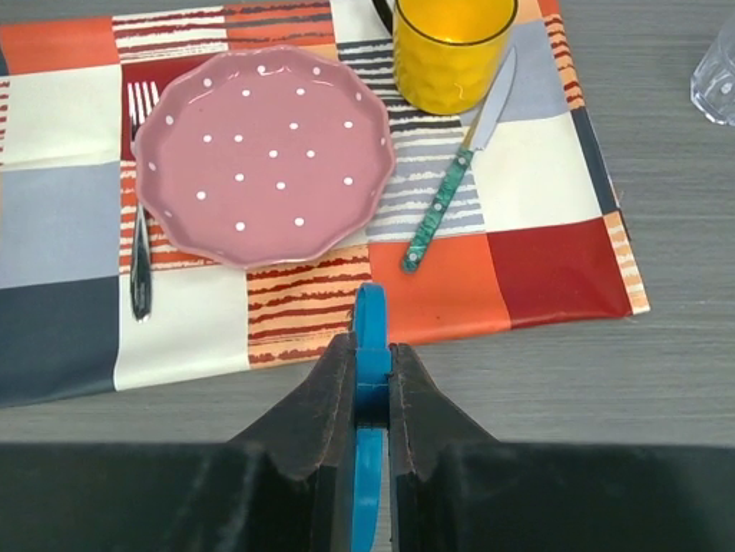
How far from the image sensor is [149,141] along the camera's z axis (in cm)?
43.4

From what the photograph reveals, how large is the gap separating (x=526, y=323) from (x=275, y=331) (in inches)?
6.94

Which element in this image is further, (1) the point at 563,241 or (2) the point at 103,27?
(2) the point at 103,27

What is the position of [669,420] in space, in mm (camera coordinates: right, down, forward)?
(210, 100, 378)

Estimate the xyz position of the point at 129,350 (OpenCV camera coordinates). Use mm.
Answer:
(-165, 52, 392)

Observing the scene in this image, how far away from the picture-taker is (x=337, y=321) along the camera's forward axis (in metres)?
0.393

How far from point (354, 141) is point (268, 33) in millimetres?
132

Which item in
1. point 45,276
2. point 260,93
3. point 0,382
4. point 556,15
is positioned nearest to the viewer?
point 0,382

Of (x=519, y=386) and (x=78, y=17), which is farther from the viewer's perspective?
(x=78, y=17)

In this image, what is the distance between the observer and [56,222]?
0.428m

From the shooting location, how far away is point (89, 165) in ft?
1.459

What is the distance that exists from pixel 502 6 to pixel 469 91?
6.3cm

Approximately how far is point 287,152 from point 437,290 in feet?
0.521

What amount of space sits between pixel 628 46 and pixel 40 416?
55.4cm

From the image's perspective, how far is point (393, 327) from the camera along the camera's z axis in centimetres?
39.2

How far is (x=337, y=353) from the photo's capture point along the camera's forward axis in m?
0.133

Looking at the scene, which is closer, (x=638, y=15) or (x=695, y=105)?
(x=695, y=105)

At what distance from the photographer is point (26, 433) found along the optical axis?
37.4 cm

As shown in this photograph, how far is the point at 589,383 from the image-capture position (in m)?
0.387

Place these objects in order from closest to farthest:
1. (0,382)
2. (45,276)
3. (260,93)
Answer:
(0,382) < (45,276) < (260,93)

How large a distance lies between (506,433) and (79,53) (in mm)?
457

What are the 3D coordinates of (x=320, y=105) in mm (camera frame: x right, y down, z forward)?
(-38, -137, 455)

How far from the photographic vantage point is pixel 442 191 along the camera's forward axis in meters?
0.431
